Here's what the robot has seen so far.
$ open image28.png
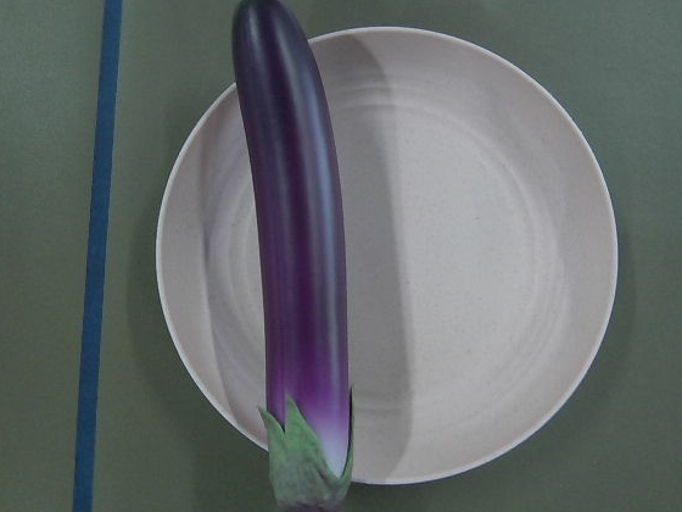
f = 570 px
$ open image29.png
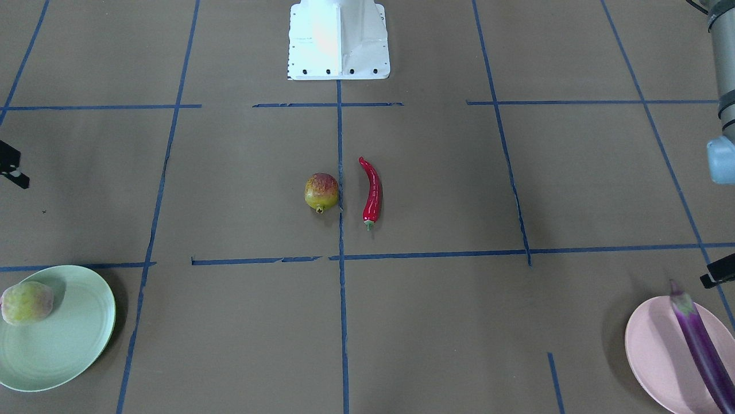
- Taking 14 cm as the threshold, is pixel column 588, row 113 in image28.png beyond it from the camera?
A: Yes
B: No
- A: Yes
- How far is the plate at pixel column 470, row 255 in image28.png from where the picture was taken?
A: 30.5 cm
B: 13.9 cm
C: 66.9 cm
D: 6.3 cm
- A: 30.5 cm
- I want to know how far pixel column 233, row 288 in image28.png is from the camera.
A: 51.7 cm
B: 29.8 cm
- B: 29.8 cm
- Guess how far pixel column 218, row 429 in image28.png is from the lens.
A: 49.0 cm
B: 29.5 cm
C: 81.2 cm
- B: 29.5 cm
